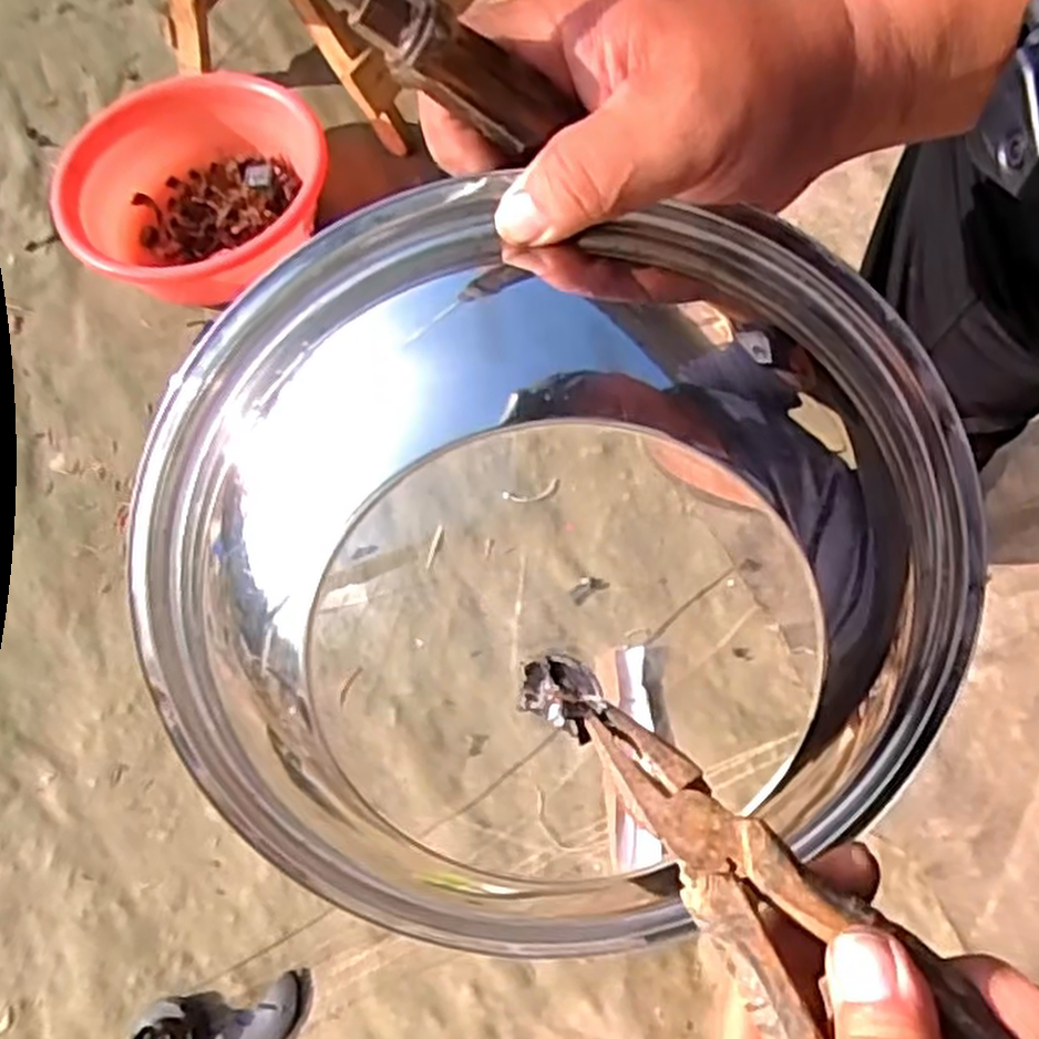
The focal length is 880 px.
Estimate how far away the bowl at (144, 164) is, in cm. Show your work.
Endpoints: (49, 188), (323, 188)
Real size ≈ 27.3 cm
Size in pixels = 323 - 49 = 274 px
Distance from the camera = focal length * real size / size in pixels = 880 * 27.3 / 274 = 87.7 cm
